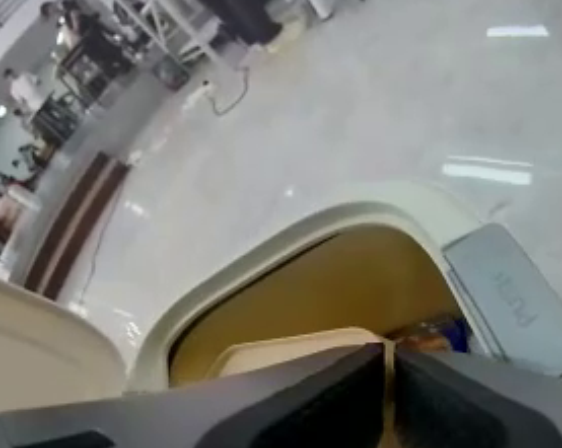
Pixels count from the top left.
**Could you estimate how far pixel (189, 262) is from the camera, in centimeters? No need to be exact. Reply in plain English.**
I'd estimate 102 centimetres.

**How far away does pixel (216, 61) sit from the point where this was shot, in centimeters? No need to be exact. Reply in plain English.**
Maybe 215 centimetres.

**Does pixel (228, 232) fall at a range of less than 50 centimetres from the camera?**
nope

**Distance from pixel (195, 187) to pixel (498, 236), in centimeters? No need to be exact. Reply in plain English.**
About 125 centimetres.

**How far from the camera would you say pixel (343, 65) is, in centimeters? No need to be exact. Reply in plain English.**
It's roughly 100 centimetres from the lens.

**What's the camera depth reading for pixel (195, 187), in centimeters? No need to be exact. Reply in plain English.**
It's 127 centimetres away.

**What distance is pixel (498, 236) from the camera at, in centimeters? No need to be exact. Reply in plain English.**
10 centimetres, roughly.

